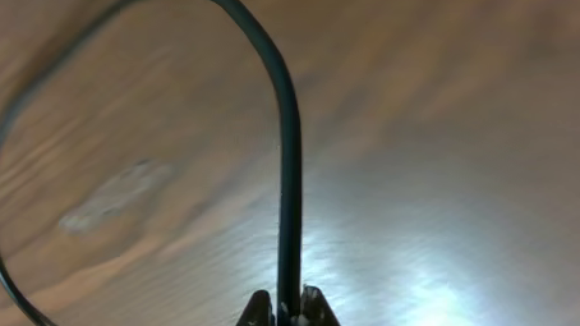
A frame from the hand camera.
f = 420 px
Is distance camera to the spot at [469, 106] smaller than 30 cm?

yes

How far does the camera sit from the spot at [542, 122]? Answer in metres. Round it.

0.19 m

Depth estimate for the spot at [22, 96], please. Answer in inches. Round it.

8 in

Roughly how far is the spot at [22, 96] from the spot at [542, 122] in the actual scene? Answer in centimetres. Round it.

26 cm

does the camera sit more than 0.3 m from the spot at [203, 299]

no

